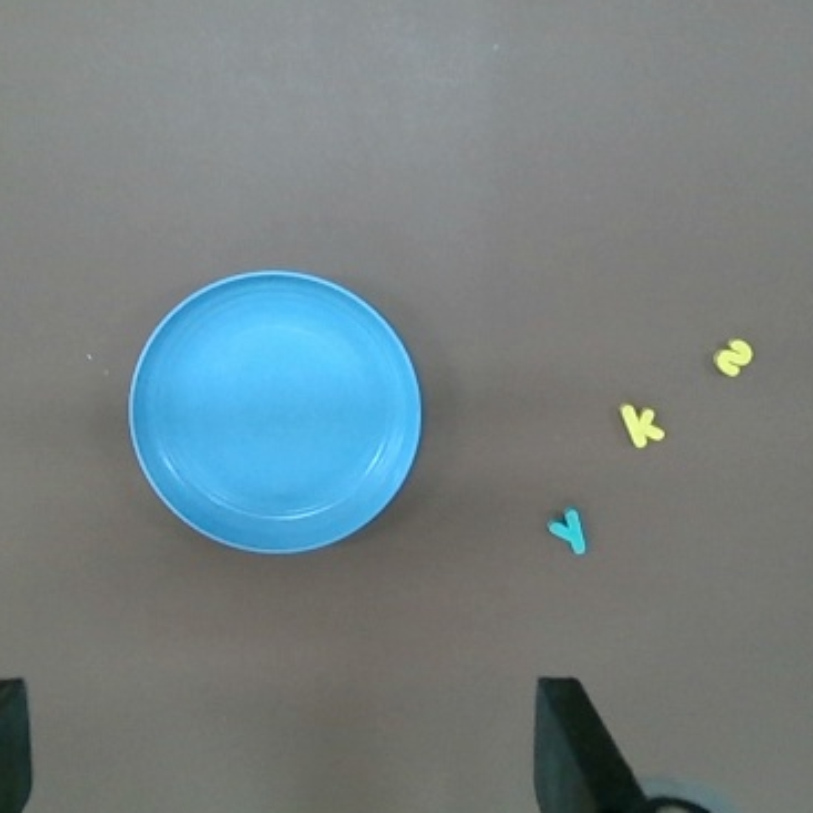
1. Would the hand remain short of the blue plate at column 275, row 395 following a 1000 millimetres forward move along its axis? Answer yes or no.
No
2. Where does the blue plate sit, left or right, with respect to the gripper?
For alignment with the blue plate, the direction of travel is left.
